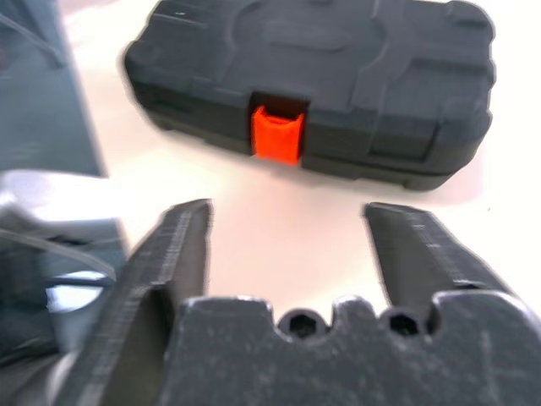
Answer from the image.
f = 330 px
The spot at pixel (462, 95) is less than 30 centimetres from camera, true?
Yes.
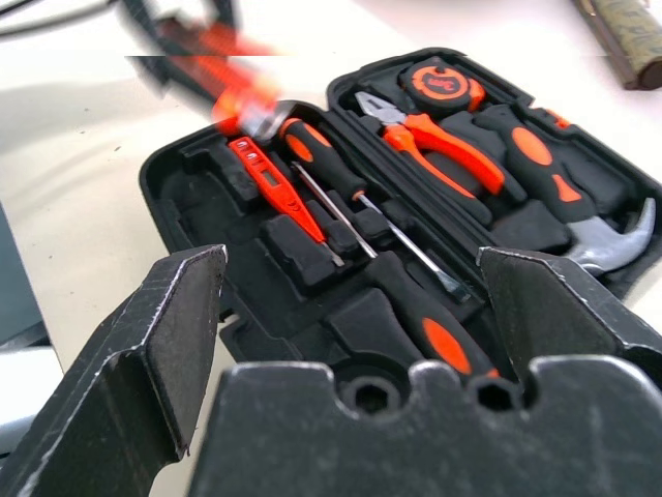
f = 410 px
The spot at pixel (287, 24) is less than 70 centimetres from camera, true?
Yes.
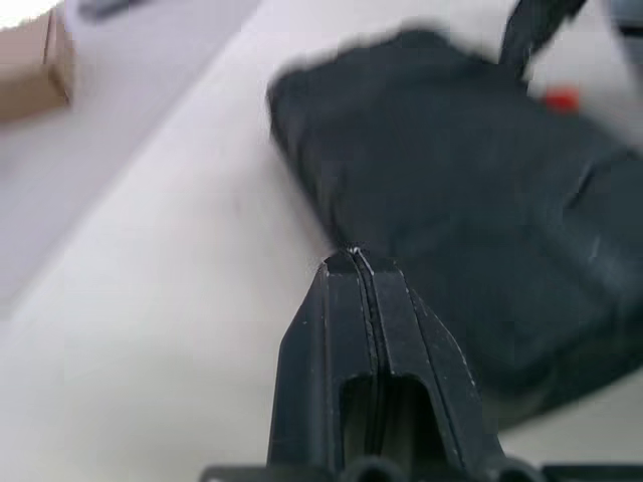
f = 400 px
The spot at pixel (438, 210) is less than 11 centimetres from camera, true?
No.
